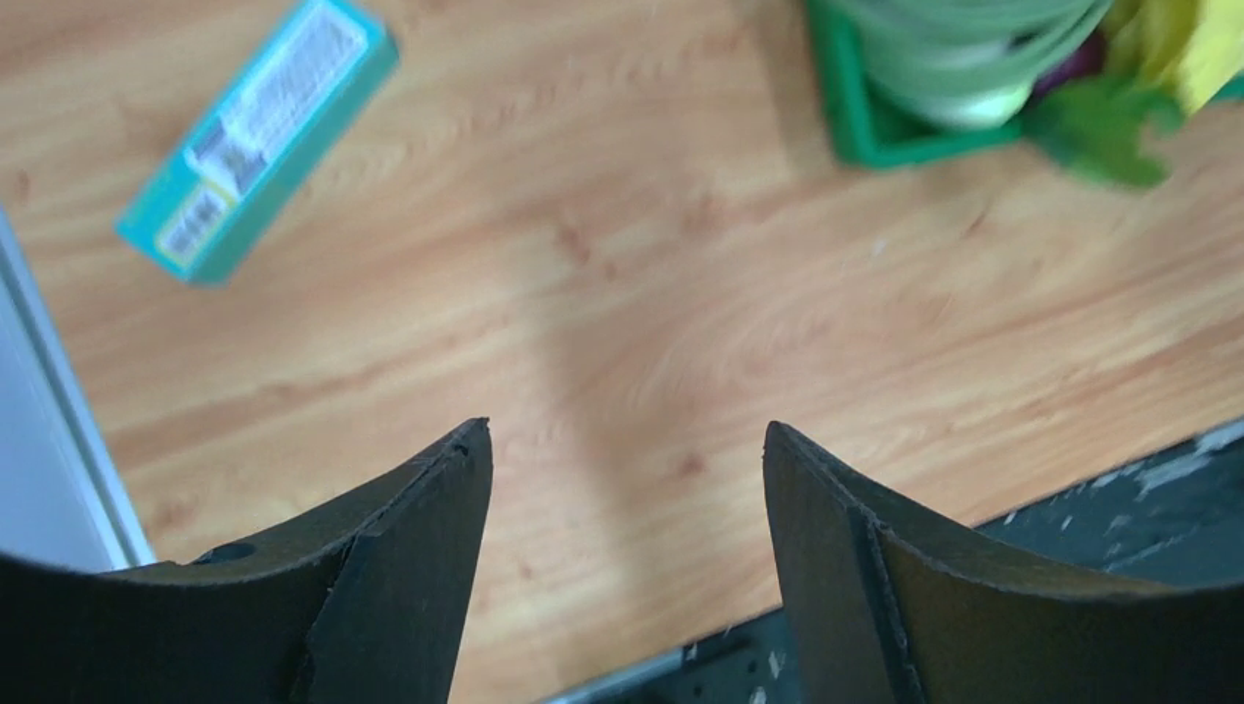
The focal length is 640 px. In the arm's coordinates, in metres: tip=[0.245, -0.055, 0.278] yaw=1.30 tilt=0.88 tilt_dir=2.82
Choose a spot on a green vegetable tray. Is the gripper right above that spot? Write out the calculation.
Green vegetable tray: pixel (899, 138)
Spot straight below the gripper: (602, 378)
Offset right in the image ~ 0.193 m
Offset up in the image ~ 0.160 m
Image right, in the arm's axes = (cos(yaw), sin(yaw)) = (cos(1.30), sin(1.30)) = (0.267, 0.964)
Image up, in the arm's axes = (-sin(yaw), cos(yaw)) = (-0.964, 0.267)
Move = offset right * image right + offset up * image up = 0.193 * (0.267, 0.964) + 0.160 * (-0.964, 0.267) = (-0.103, 0.229) m
New position = tip + move = (0.245, -0.055) + (-0.103, 0.229) = (0.142, 0.174) m
Distance to move = sqrt((-0.103)**2 + 0.229**2) = 0.251 m
Lined up (within 0.02 m)? 0.251 >= 0.02, so no
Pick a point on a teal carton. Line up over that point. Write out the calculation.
Teal carton: pixel (204, 209)
Spot straight below the gripper: (602, 378)
Offset right in the image ~ -0.228 m
Offset up in the image ~ 0.097 m
Image right, in the arm's axes = (cos(yaw), sin(yaw)) = (cos(1.30), sin(1.30)) = (0.267, 0.964)
Image up, in the arm's axes = (-sin(yaw), cos(yaw)) = (-0.964, 0.267)
Move = offset right * image right + offset up * image up = -0.228 * (0.267, 0.964) + 0.097 * (-0.964, 0.267) = (-0.154, -0.194) m
New position = tip + move = (0.245, -0.055) + (-0.154, -0.194) = (0.091, -0.249) m
Distance to move = sqrt((-0.154)**2 + (-0.194)**2) = 0.248 m
Lined up before the move (within 0.02 m)? 0.248 >= 0.02, so no
